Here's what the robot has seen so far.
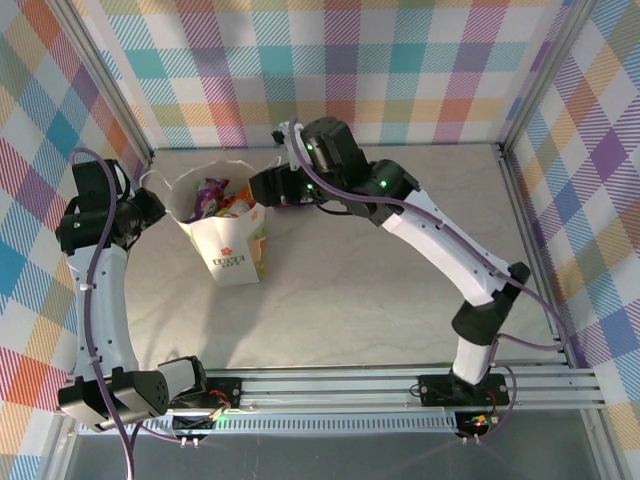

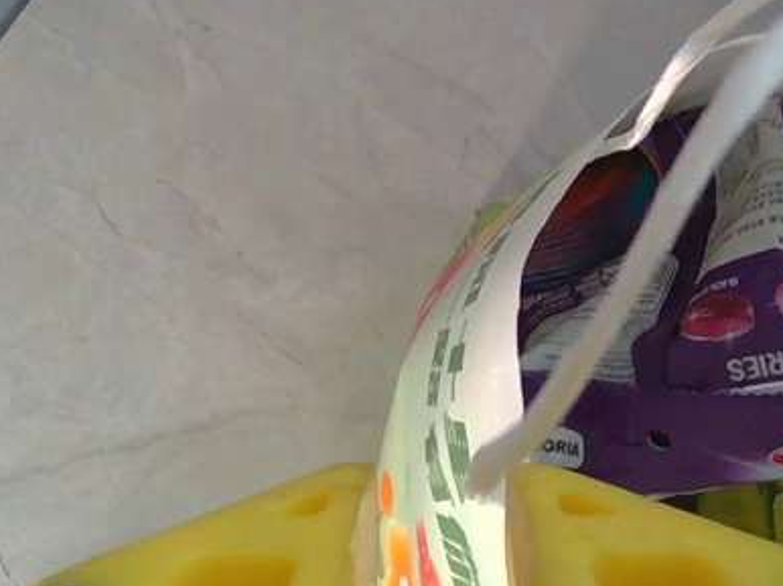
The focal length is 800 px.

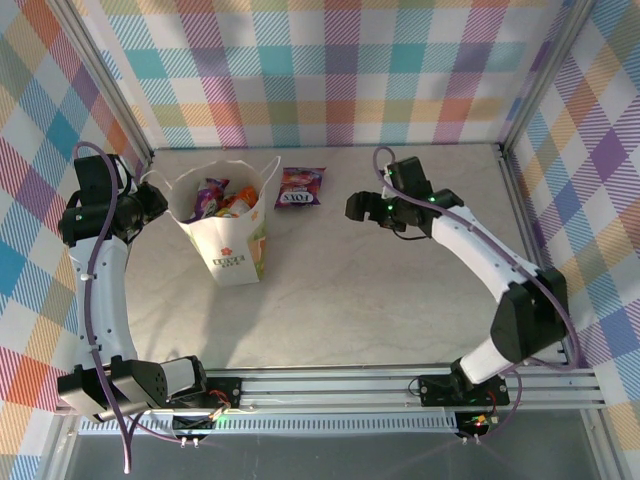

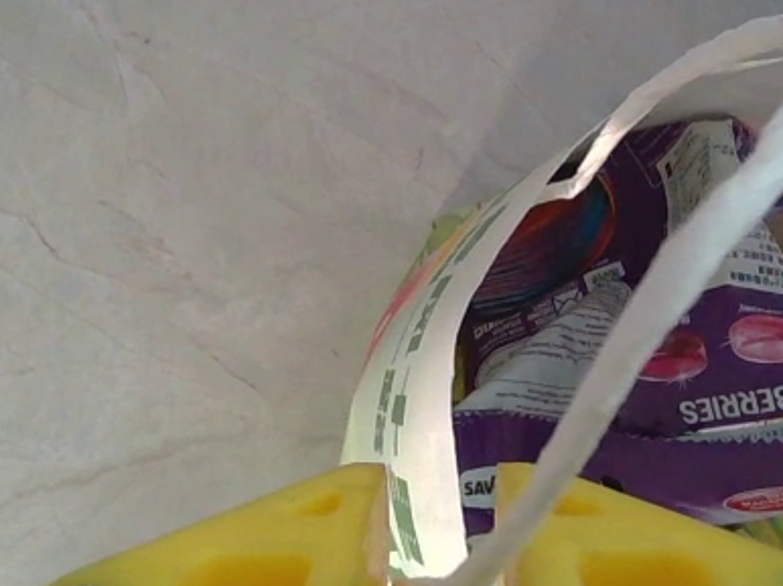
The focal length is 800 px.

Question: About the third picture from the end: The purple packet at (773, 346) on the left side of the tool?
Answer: nope

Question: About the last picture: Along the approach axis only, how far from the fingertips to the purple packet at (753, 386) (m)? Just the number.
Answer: 0.067

